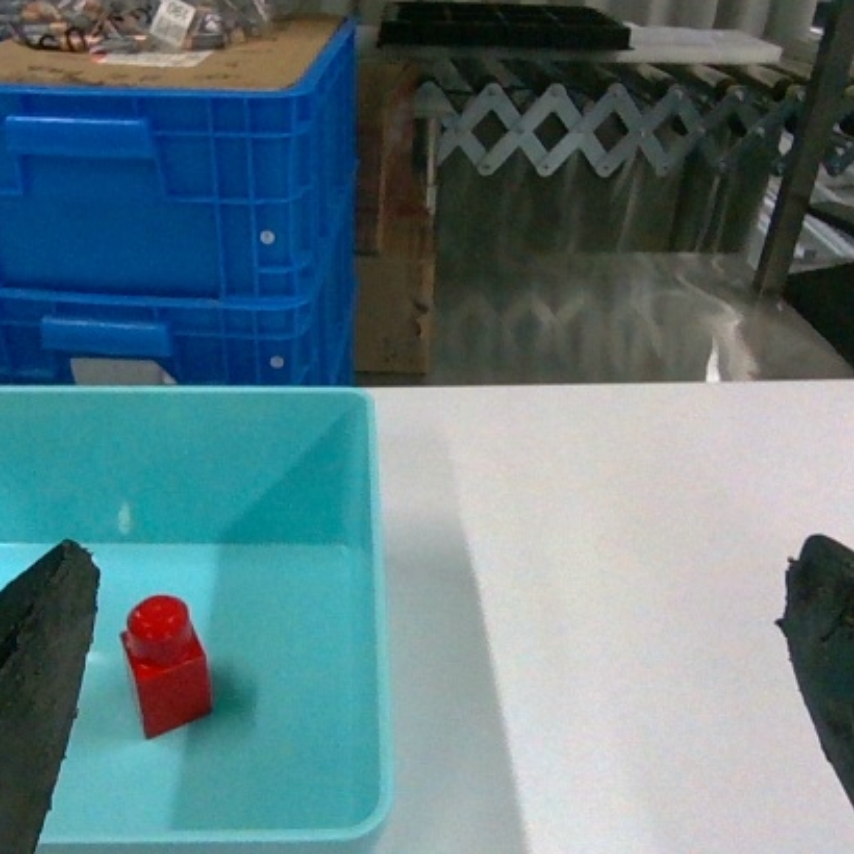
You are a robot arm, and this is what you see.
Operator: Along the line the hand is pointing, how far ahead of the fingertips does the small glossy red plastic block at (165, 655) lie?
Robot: 168 millimetres
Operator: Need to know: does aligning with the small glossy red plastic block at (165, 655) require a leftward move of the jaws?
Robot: yes
